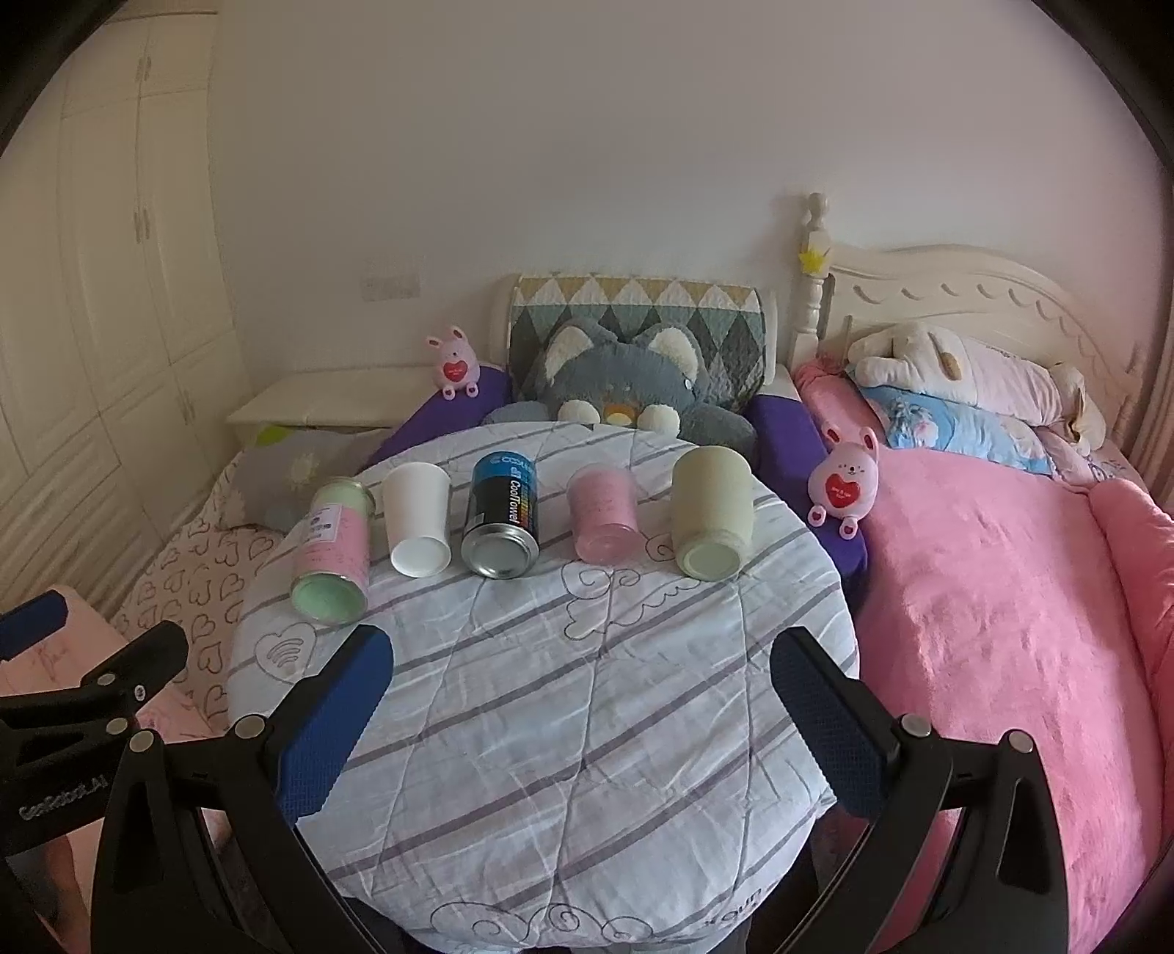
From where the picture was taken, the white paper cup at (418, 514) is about 14.0 inches away.
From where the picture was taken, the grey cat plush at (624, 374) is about 37.8 inches away.
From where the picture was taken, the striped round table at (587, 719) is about 10.6 inches away.
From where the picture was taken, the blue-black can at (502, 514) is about 13.8 inches away.
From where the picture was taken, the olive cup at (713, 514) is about 13.5 inches away.
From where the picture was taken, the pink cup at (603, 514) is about 14.1 inches away.
